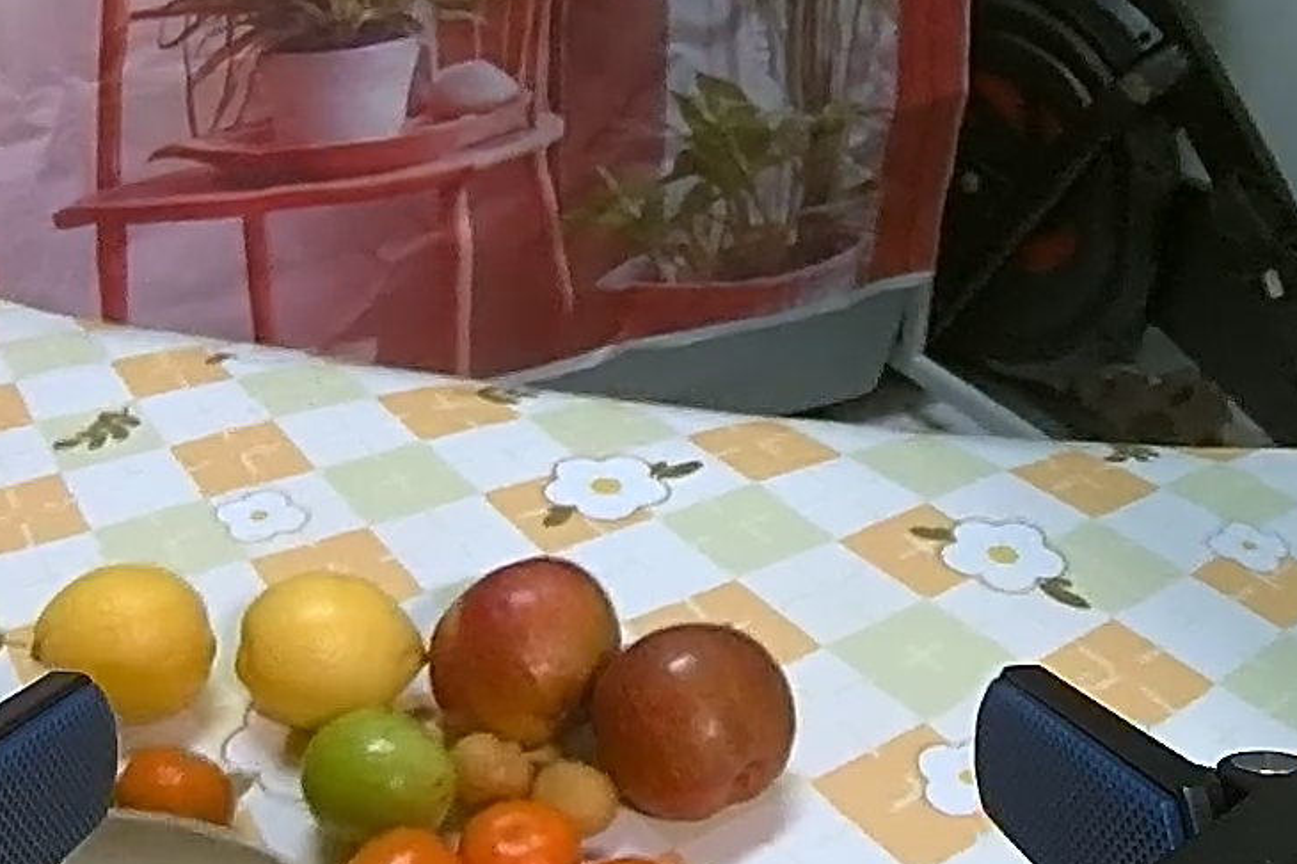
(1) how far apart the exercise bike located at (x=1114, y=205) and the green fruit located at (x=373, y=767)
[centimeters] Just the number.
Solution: 120.7
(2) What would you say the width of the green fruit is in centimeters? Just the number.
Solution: 4.6
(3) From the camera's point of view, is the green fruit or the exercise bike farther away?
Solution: exercise bike
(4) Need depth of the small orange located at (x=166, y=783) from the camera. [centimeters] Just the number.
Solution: 38.9
